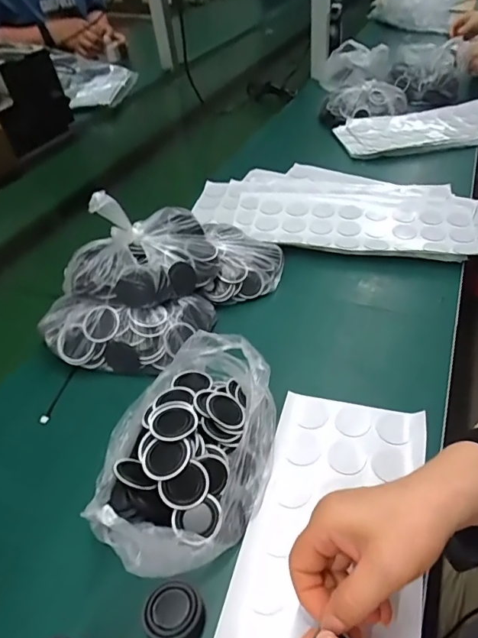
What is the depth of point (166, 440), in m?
0.351
